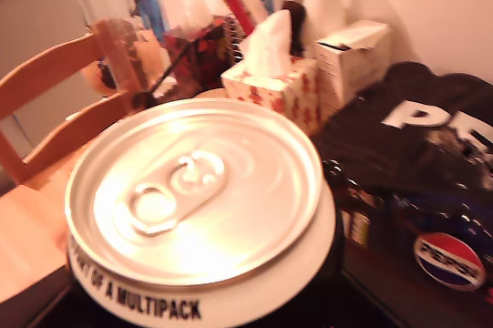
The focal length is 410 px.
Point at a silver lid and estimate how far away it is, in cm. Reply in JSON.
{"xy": [194, 190], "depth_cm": 7.9}
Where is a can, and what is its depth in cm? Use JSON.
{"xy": [206, 242], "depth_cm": 7.0}
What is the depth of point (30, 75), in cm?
75.8
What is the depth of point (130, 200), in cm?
8.0
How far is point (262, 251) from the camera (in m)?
0.068
